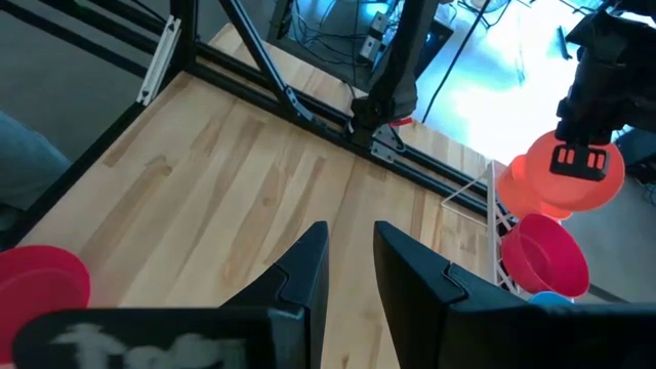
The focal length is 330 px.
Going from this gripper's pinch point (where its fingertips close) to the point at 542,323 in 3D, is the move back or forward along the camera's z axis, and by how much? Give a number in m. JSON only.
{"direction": "back", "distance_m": 0.073}

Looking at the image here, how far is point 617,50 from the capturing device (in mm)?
317

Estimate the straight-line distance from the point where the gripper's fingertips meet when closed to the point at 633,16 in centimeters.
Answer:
39.0

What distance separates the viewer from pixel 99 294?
0.406 metres

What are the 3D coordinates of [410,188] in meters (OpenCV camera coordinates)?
(0.172, 0.010, 0.686)

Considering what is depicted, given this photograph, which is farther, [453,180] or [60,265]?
[453,180]

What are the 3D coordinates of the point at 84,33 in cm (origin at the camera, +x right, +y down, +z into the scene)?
(-117.2, -72.5, 159.9)

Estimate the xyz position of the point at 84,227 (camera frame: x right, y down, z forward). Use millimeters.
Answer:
(-321, 58, 438)

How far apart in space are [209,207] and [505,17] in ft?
14.751

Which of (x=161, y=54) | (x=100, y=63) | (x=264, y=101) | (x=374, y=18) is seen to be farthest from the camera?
(x=374, y=18)

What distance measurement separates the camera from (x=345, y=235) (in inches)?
22.67

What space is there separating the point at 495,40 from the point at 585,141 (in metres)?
3.654

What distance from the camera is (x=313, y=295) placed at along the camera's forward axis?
6.5cm

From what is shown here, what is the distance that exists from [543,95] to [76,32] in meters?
3.656

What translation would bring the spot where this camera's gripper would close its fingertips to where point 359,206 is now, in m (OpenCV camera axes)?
(0.050, 0.025, 0.507)

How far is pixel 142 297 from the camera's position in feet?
1.383

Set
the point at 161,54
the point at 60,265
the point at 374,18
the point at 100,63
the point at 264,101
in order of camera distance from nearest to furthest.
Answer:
the point at 60,265, the point at 161,54, the point at 264,101, the point at 100,63, the point at 374,18

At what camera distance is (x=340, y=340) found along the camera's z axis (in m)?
0.482

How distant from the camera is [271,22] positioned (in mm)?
2063

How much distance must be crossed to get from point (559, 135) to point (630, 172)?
3.479m

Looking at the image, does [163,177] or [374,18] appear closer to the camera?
[163,177]

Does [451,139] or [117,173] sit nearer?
[117,173]

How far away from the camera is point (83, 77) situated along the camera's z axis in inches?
58.43

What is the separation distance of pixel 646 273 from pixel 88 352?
3241 millimetres

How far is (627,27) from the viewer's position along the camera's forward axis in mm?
315

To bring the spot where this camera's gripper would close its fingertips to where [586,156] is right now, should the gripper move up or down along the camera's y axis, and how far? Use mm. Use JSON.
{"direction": "up", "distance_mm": 50}

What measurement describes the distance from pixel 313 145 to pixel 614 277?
251.8cm
